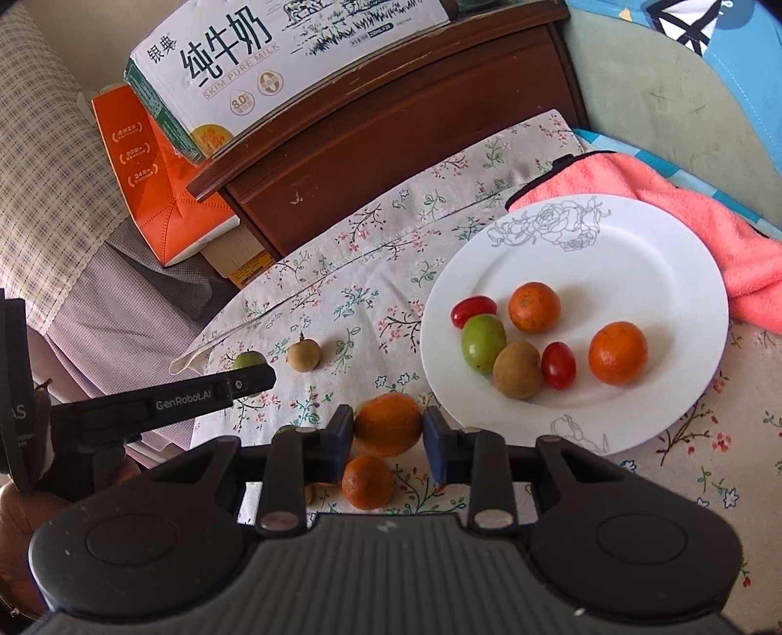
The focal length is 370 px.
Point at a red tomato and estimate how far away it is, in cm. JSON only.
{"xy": [476, 305], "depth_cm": 22.6}
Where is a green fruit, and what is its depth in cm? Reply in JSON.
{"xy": [484, 340], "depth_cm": 20.1}
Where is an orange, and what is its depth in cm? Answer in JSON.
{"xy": [617, 347], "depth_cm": 14.8}
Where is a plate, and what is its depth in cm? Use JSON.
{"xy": [617, 259], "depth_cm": 20.5}
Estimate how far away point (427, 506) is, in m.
0.179
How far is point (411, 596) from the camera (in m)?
0.038
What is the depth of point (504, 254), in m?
0.260
